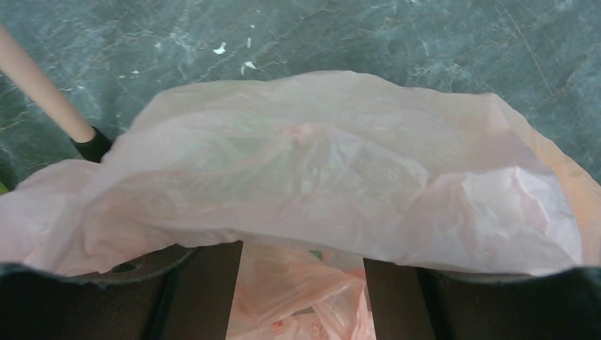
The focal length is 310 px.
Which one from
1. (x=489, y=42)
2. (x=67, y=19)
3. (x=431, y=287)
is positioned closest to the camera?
(x=431, y=287)

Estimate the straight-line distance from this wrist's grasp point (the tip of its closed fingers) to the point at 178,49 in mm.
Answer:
166

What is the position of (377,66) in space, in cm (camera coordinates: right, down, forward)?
(5.7, -8.4, 24.4)

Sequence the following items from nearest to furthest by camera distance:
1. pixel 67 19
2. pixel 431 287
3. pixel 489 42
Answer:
pixel 431 287 < pixel 67 19 < pixel 489 42

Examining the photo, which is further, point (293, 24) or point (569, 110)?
point (569, 110)

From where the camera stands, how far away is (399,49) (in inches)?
9.69

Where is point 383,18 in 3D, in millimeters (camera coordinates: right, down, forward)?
(62, -123, 245)

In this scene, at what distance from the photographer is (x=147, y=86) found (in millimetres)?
228

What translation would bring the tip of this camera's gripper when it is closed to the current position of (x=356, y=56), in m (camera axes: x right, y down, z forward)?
(0.042, -0.110, 0.094)

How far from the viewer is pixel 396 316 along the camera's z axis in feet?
0.29

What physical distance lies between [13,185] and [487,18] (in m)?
0.39

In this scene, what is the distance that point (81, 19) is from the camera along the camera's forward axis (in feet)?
0.74

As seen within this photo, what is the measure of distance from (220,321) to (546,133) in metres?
0.29

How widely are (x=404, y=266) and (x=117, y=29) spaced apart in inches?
10.12

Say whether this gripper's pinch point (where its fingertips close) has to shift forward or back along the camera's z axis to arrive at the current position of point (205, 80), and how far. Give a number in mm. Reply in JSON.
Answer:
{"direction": "forward", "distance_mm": 83}

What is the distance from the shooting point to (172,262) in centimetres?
7.8

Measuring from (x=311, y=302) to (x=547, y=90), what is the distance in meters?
0.26

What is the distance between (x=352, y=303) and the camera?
16.6 centimetres

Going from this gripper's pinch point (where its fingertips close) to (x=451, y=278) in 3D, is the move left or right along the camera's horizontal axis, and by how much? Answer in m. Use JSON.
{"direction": "right", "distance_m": 0.030}

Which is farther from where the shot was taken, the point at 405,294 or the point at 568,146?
the point at 568,146

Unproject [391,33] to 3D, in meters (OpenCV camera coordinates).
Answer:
(0.069, -0.111, 0.246)

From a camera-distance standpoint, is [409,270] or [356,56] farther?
[356,56]

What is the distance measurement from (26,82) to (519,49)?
0.34 meters

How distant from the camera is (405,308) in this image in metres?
0.08

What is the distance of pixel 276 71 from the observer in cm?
23.7

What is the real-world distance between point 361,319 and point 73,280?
0.497ft

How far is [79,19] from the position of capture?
0.736 ft
